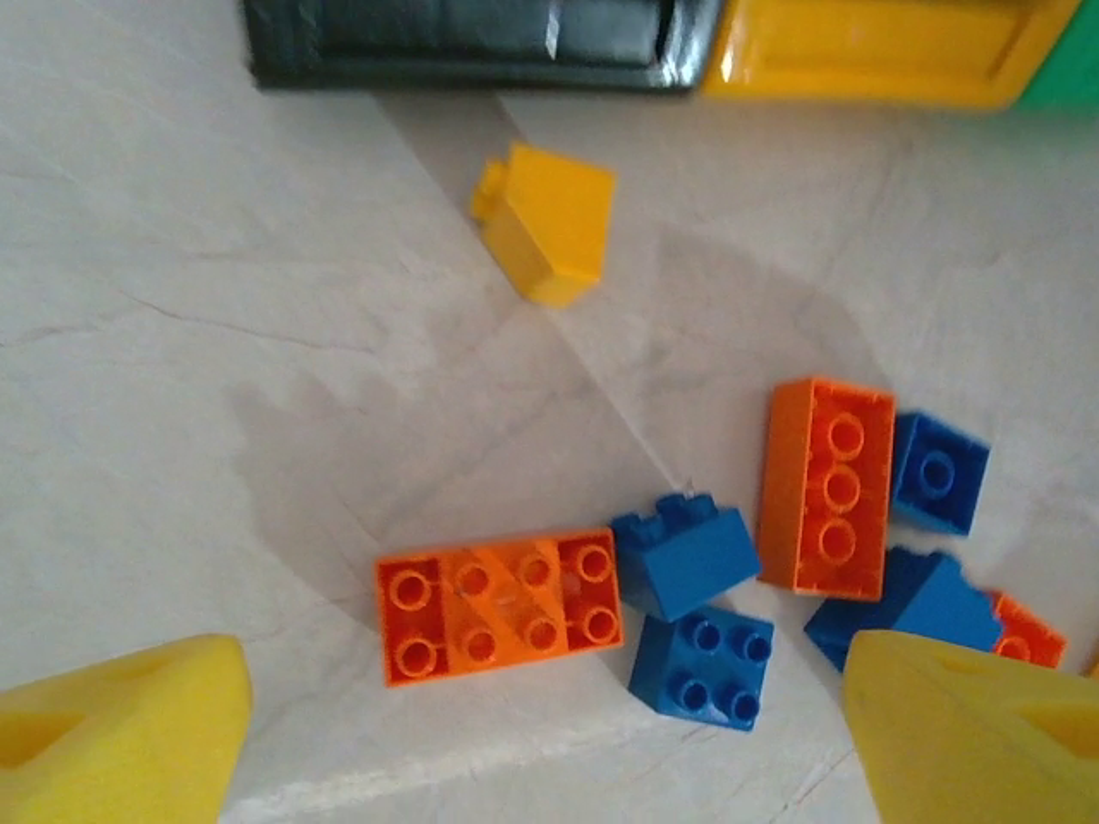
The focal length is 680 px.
Someone faces the lens and wants the orange brick at pixel (500, 605). Starting from the loose blue brick at pixel (687, 553), which way should they reach, their right or left? Right
After trading the spots of the loose blue brick at pixel (687, 553) and the orange brick at pixel (500, 605), which way would the loose blue brick at pixel (687, 553) have moved in the picture, right or left? Left
